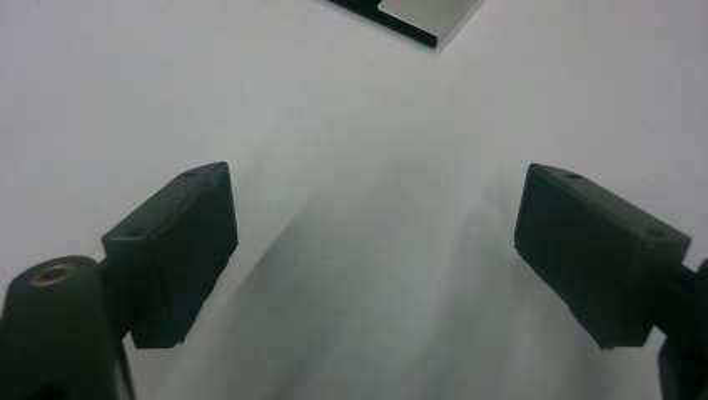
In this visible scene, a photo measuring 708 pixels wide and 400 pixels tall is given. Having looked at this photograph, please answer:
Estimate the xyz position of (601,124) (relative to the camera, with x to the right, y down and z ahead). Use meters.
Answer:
(0.086, -0.027, 0.126)

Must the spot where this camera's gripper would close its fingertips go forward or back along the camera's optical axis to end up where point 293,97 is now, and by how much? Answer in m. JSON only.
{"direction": "forward", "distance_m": 0.029}

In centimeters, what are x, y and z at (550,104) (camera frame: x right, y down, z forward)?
(7.1, -3.5, 13.0)

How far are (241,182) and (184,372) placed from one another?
0.059 m

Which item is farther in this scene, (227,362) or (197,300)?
(227,362)

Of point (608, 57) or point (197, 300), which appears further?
point (608, 57)

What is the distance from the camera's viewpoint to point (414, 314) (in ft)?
0.335

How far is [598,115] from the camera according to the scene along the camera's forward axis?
12.7 centimetres

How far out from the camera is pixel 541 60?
5.45 inches

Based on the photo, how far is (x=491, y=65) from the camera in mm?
139

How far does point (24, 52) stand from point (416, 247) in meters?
0.183

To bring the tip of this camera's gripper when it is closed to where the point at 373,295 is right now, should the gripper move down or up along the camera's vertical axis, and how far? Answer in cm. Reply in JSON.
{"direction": "down", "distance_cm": 3.2}

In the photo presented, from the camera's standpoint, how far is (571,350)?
97 mm

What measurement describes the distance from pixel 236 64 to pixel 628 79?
150mm

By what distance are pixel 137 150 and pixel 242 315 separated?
0.074 meters

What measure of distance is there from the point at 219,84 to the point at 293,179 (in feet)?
0.177

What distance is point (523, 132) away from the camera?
0.126 metres

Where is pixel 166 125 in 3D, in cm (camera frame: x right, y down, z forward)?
(-7.0, -2.8, 13.4)

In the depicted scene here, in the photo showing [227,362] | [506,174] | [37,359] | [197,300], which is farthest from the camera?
[506,174]

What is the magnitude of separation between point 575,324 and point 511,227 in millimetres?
31

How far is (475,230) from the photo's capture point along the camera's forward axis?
112 millimetres

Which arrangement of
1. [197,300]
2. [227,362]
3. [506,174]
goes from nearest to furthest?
[197,300] < [227,362] < [506,174]

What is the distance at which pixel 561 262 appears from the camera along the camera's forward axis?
8.2 cm

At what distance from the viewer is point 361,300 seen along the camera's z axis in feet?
0.341

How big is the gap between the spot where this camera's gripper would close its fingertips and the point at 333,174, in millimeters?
19

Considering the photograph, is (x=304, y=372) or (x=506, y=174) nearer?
(x=304, y=372)

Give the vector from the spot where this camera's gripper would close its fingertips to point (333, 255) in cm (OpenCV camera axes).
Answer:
(-1.1, 2.2, 0.3)
